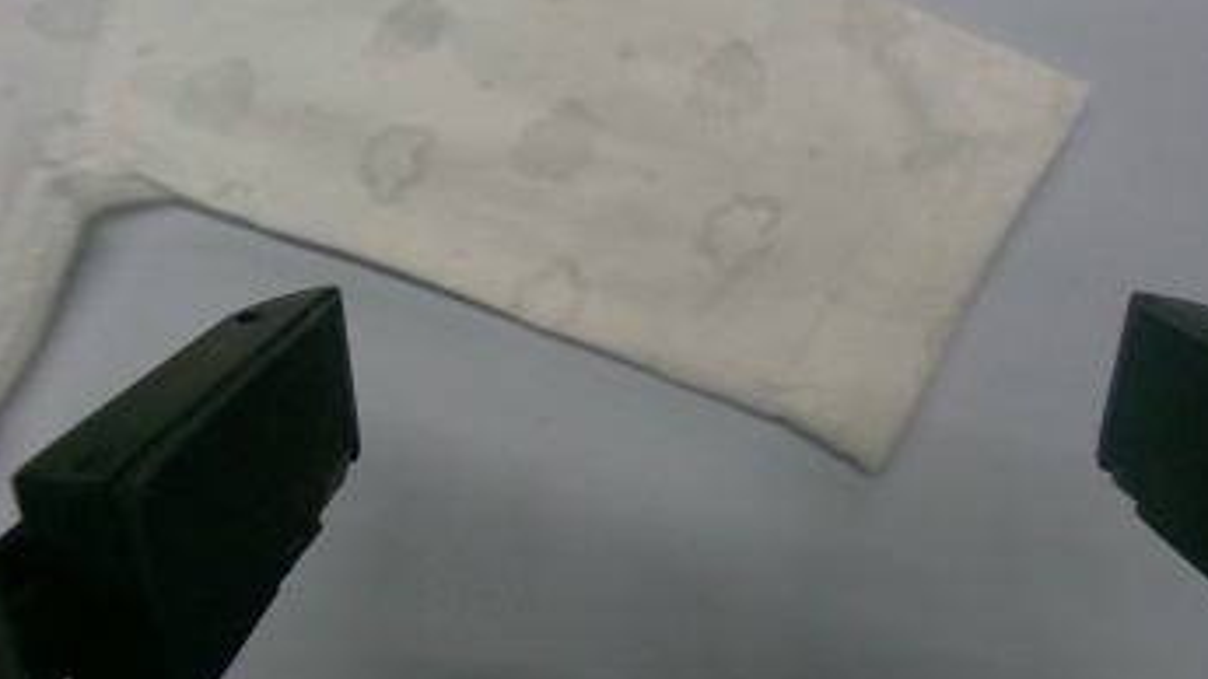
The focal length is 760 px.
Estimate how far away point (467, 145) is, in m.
0.154
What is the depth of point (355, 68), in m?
0.160
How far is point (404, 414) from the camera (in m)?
0.141
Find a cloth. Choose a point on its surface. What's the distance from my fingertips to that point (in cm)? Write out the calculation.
Where the fingertips would meet: at (713, 319), depth: about 11.2 cm
Cloth: at (467, 64), depth: about 15.9 cm
Forward = object depth - fingertip depth = 15.9 - 11.2 = 4.7 cm
Right of the fingertips: about -4.8 cm
Down from the fingertips: about -5.1 cm
Distance = sqrt(forward^2 + right^2 + down^2) = sqrt(4.7^2 + (-4.8)^2 + (-5.1)^2) = 8.4 cm
